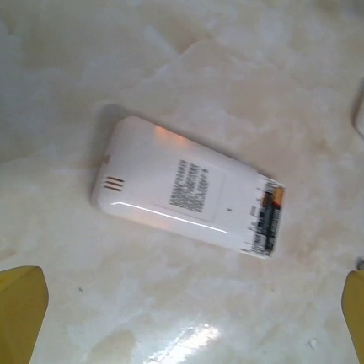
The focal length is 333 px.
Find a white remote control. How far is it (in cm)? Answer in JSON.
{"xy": [173, 183], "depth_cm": 18.0}
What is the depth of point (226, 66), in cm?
23.0
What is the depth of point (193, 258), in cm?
20.2
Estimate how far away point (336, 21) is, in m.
0.300
